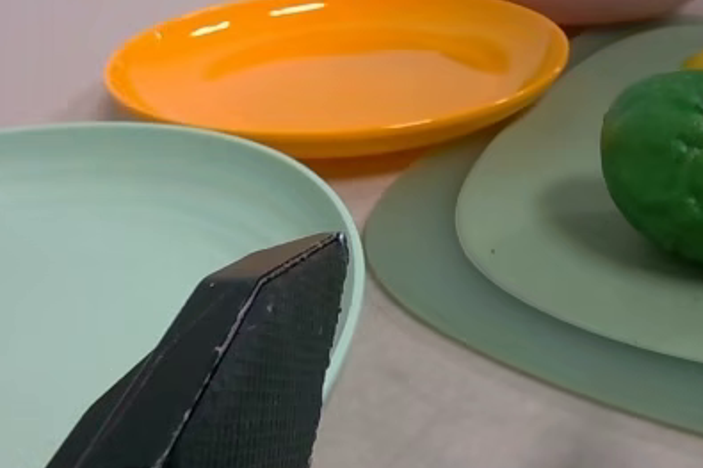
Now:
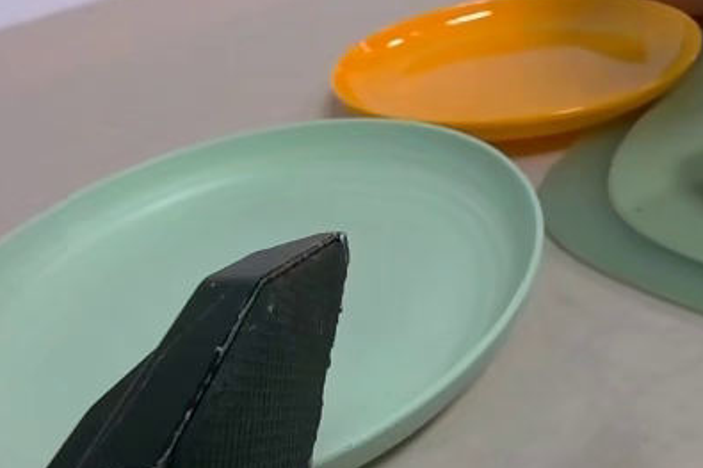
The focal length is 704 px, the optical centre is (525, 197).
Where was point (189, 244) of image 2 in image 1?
out of view
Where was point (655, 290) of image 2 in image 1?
[513, 365]
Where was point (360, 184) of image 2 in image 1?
[125, 210]
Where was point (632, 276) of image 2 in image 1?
[483, 344]
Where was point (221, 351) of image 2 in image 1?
on the gripper
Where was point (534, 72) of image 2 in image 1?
[373, 76]
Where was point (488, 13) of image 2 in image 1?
[321, 5]
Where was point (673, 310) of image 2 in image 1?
[536, 392]
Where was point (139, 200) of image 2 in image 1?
out of view
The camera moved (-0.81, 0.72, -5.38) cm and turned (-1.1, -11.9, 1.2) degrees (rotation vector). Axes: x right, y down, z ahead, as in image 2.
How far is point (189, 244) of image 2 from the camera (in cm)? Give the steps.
Match in image 1: out of view, so can't triangulate
Estimated depth: about 26.2 cm
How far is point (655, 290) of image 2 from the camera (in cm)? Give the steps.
Match in image 1: (513, 365)
Lens distortion: small
With the camera's turn undone = (513, 365) rotated by (1.1, 11.9, -1.2) degrees = (664, 352)
Shift in y = 352 - 290 = 62 px
Pixels from centre = 352 - 197 = 155 px
Depth = (focal length * move down - pixels from centre * move ahead) / shift = (704 * 0.72 - 155 * (-5.38)) / 62 = (506.88 - (-833.9)) / 62 = 1340.78 / 62 = 21.6 cm
